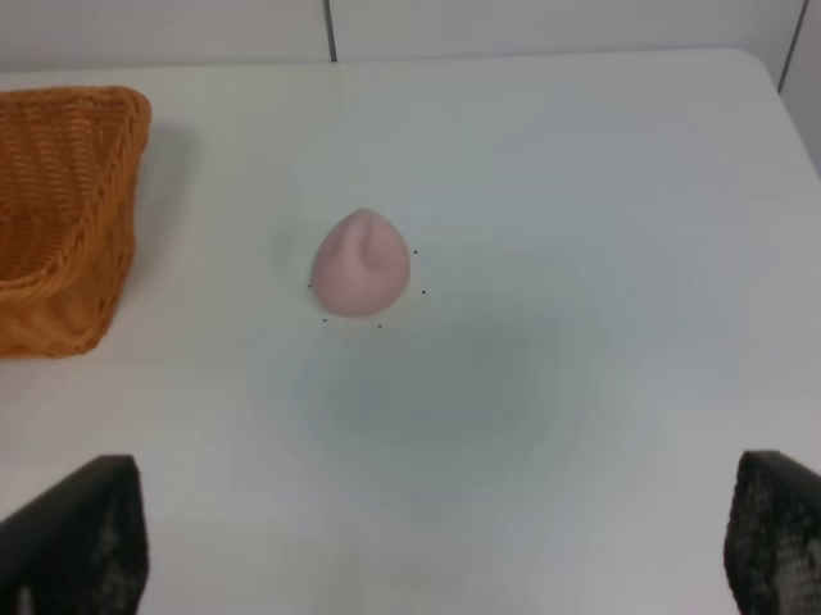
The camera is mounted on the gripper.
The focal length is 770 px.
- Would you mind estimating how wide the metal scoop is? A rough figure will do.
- I don't see a metal scoop.
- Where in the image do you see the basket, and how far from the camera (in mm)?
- (58, 218), 553mm
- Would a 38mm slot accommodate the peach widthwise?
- No
